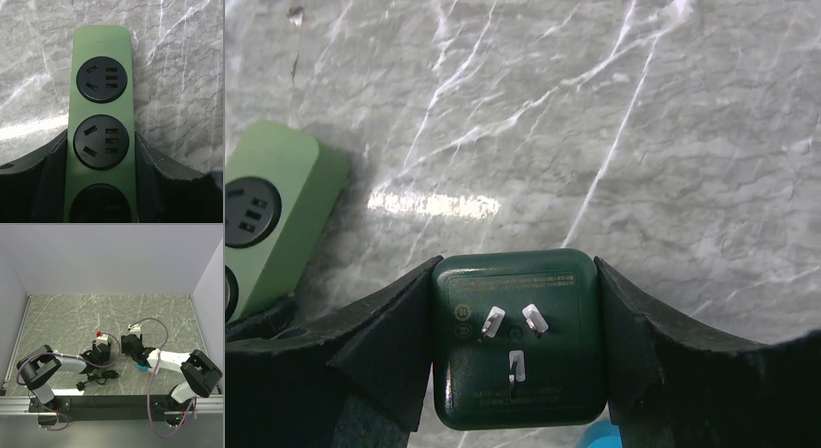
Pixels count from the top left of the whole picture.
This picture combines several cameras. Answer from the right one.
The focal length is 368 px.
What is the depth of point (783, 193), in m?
0.199
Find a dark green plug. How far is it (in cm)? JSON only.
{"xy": [532, 393], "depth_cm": 11.3}
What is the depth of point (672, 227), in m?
0.201
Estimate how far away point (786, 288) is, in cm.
19.5
